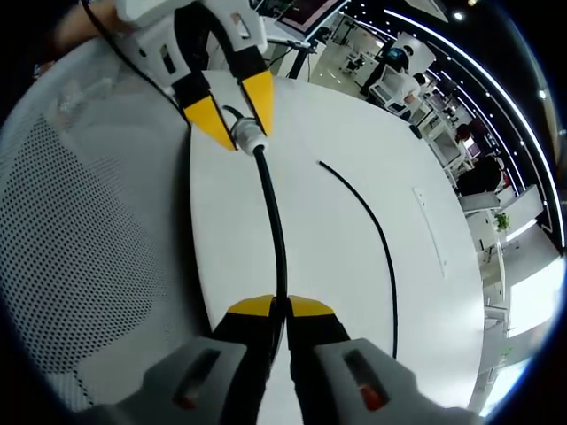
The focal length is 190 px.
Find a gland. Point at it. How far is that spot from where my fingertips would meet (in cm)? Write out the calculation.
Where the fingertips would meet: pixel (289, 301), depth ≈ 12.5 cm
Gland: pixel (249, 135), depth ≈ 11.4 cm
Forward = object depth − fingertip depth = 11.4 − 12.5 = -1.1 cm
Right of the fingertips ≈ -2.7 cm
Down from the fingertips ≈ -11.5 cm
Distance = √(forward² + right² + down²) = √((-1.1)² + (-2.7)² + (-11.5)²) = 11.9 cm
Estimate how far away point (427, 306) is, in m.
0.299
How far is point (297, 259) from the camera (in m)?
0.250
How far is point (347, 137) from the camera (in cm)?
43.3
